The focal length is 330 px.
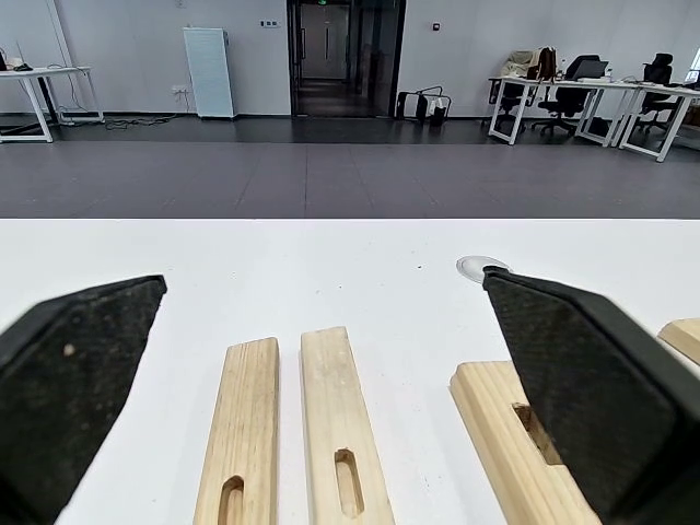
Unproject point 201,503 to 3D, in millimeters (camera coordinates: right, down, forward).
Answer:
(-74, 116, 170)

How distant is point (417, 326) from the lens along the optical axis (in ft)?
1.012

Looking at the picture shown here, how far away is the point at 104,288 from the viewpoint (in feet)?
0.241

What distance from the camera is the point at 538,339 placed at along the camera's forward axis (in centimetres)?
7.3

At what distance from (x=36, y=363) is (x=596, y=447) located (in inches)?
3.77

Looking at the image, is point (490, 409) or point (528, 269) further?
point (528, 269)

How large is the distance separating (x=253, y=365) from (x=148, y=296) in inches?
6.58

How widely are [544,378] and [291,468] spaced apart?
0.163 metres

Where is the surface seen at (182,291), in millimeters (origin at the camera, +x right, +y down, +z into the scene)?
(-171, 15, 345)

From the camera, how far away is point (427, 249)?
433mm

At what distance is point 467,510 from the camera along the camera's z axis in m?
0.176

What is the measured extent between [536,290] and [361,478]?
15.1cm

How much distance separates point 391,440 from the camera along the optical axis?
0.207 meters

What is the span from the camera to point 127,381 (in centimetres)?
8.0

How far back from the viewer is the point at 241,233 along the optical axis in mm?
452

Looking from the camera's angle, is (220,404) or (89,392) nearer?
(89,392)

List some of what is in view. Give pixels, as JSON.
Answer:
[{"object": "dark double doorway", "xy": [345, 55]}]
